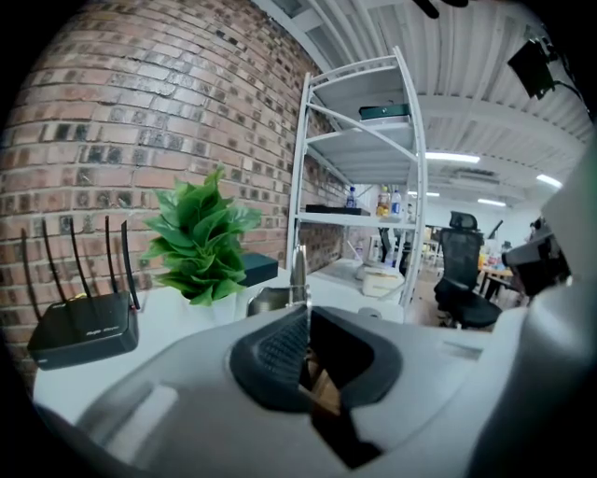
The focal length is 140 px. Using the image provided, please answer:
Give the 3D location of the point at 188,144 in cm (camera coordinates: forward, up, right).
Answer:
(32.3, 29.4, -35.8)

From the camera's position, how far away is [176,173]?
1.045ft

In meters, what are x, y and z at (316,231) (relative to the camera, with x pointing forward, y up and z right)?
(1.017, 0.039, 0.105)

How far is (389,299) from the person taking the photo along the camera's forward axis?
1.602ft

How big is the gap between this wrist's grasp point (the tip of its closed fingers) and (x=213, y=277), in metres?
0.178

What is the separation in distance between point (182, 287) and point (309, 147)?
0.827m

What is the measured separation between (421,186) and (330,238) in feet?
2.914

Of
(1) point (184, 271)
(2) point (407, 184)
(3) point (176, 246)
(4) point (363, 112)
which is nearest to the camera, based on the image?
(3) point (176, 246)

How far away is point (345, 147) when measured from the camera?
698mm

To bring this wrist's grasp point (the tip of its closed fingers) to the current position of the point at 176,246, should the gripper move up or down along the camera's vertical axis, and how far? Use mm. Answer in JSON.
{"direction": "up", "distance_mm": 42}

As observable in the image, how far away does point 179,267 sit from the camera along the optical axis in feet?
0.573

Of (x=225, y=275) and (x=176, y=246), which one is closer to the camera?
(x=176, y=246)

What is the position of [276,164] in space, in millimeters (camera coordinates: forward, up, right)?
(628, 351, -124)

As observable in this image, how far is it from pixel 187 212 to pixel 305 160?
79.4 centimetres

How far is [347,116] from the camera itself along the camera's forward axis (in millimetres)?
853

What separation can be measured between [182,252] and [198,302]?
0.072m

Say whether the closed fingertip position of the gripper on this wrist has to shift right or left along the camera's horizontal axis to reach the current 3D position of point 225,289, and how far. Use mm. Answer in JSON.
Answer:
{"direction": "left", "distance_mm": 131}

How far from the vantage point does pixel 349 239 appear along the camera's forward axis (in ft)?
5.244

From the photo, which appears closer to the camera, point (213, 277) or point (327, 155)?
point (213, 277)

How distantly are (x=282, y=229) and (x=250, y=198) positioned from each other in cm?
24.1

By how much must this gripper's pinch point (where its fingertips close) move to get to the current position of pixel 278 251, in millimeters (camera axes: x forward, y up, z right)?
(619, -22, -133)

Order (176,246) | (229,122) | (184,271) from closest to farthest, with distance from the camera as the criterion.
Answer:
(176,246) → (184,271) → (229,122)

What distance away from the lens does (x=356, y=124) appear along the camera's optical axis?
48.1 centimetres

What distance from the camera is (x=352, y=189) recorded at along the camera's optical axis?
84.8 centimetres

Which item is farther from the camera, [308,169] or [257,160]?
[308,169]

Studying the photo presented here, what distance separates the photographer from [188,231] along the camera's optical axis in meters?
0.164

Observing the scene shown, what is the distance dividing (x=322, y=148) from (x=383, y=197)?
1.505 ft
